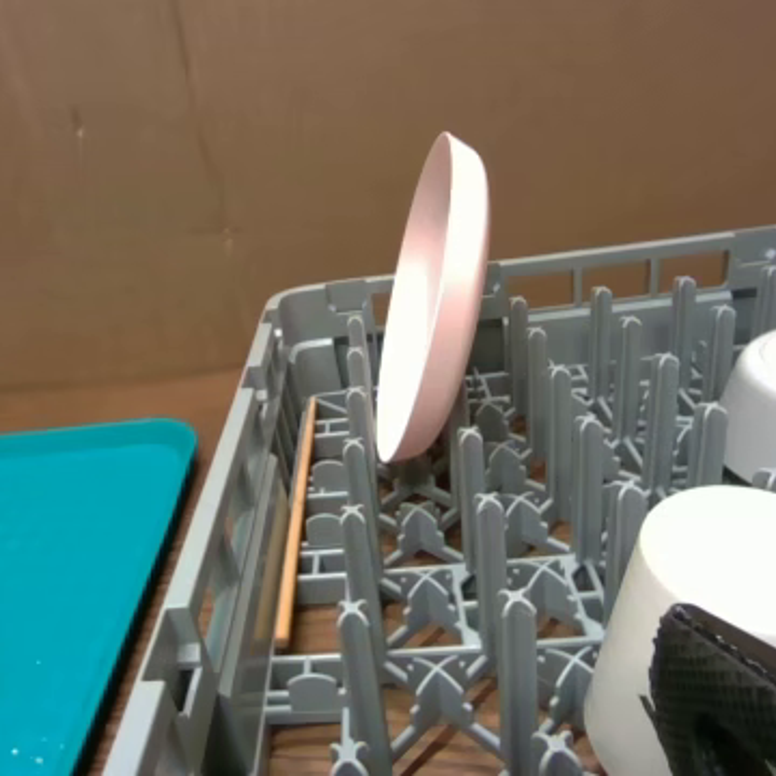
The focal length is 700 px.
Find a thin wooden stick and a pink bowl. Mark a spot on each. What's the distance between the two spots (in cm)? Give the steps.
Thin wooden stick: pixel (307, 438), depth ~ 47.3 cm
Pink bowl: pixel (417, 408), depth ~ 32.9 cm
Offset across the image ~ 5.9 cm
Depth offset = 47.3 - 32.9 = 14.4 cm
Straight-line distance = sqrt(offset across the image**2 + depth offset**2) = sqrt(5.9**2 + 14.4**2) = 15.6 cm
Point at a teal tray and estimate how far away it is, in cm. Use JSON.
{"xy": [14, 520], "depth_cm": 47.2}
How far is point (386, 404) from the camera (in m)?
0.46
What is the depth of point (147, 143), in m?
0.57
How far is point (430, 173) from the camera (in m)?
0.42
